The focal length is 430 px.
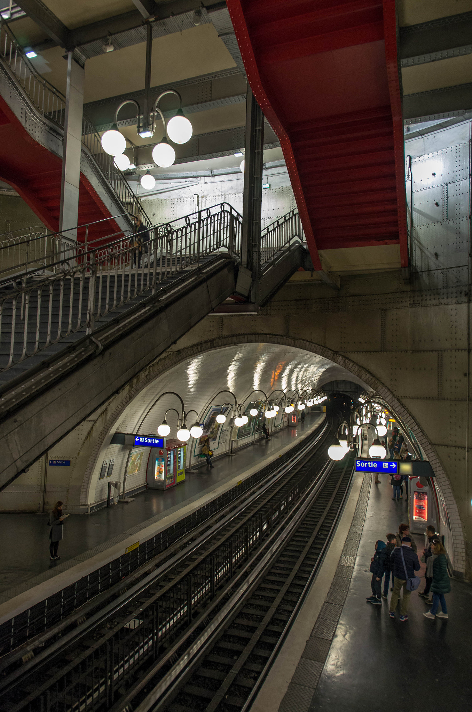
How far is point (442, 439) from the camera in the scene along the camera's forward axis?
9039mm

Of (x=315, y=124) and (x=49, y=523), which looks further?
(x=49, y=523)

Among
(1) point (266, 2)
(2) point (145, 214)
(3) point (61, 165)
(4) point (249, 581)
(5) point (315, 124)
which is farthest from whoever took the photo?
(2) point (145, 214)

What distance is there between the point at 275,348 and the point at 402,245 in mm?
6638

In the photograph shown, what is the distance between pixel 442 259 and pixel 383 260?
1.23 metres

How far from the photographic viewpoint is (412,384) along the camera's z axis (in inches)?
377

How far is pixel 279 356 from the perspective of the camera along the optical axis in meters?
17.0

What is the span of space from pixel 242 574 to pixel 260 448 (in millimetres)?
15899

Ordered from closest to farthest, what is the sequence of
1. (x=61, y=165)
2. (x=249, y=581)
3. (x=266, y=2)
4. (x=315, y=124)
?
(x=266, y=2)
(x=315, y=124)
(x=249, y=581)
(x=61, y=165)

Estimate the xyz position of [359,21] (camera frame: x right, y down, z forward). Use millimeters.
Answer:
(1382, -3752, 4777)

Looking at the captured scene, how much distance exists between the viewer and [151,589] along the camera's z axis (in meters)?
8.41

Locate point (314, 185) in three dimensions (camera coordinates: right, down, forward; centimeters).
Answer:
(143, -311, 779)

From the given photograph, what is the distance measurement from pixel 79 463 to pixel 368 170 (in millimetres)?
10785

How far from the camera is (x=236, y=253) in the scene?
29.6 feet

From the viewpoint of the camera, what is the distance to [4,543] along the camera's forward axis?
10.3 metres

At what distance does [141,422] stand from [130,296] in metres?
9.14

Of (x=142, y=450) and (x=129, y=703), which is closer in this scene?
(x=129, y=703)

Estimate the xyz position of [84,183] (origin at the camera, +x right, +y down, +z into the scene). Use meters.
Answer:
(-4.22, -4.81, 11.84)

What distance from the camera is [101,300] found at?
20.9 ft

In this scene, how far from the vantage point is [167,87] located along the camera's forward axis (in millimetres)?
11672

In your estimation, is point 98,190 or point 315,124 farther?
point 98,190

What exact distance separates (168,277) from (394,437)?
75.2 ft

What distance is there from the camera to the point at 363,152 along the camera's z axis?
22.6 ft
